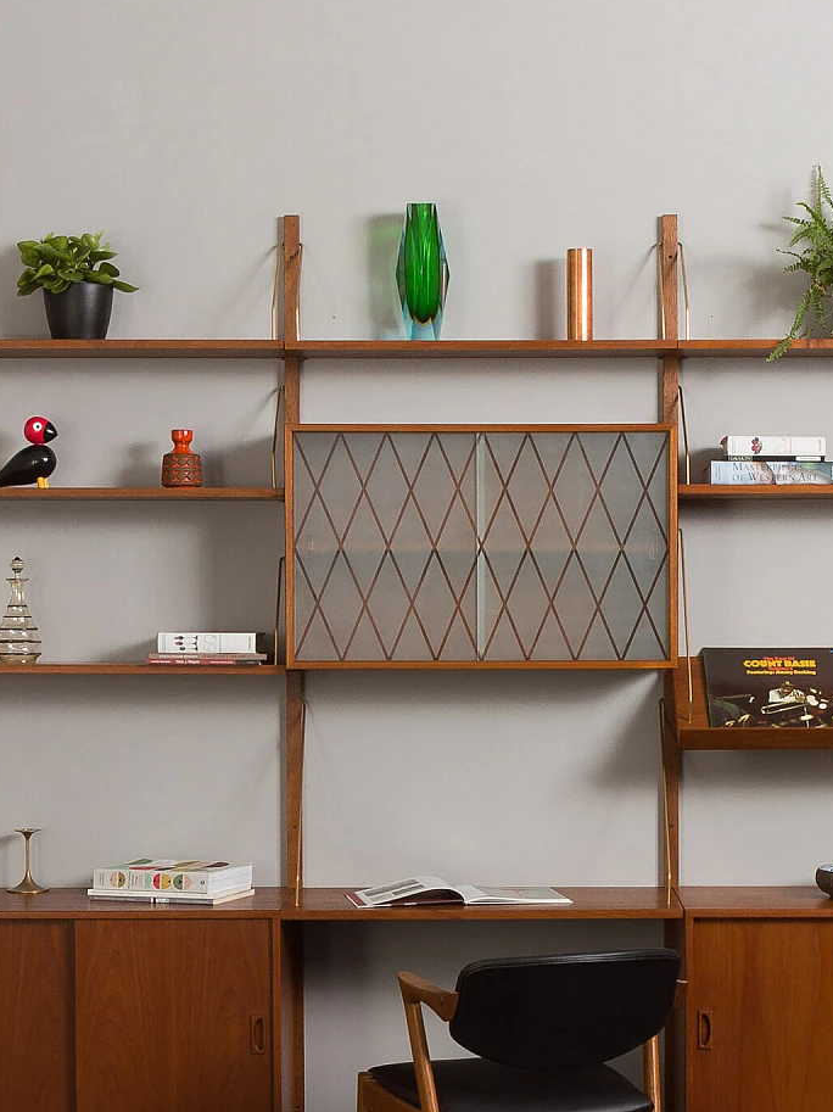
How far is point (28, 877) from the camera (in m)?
3.63
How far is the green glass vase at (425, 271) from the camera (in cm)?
357.0
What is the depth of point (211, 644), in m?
3.53
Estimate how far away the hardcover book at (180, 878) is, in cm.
349.4
